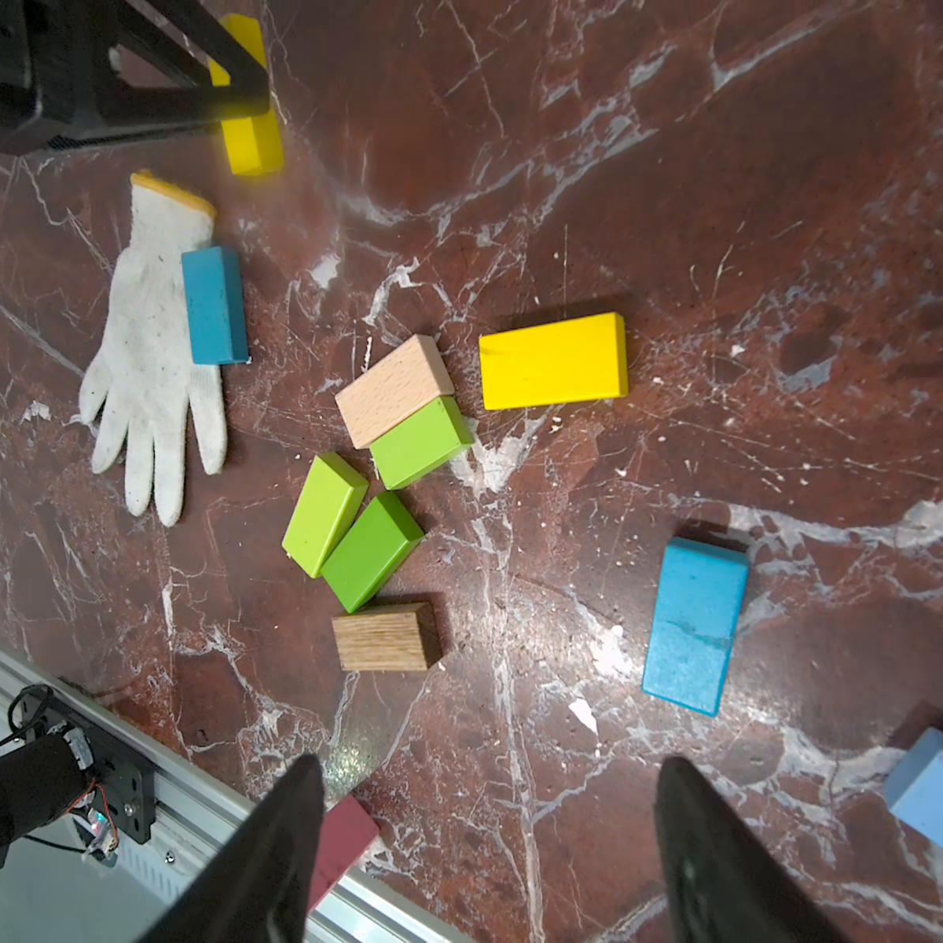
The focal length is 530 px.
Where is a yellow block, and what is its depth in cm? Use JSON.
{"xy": [559, 361], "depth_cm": 21.7}
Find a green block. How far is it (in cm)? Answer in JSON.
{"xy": [387, 535], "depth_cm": 26.9}
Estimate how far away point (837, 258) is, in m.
0.181
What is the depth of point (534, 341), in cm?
22.1
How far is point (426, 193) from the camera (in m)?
0.252
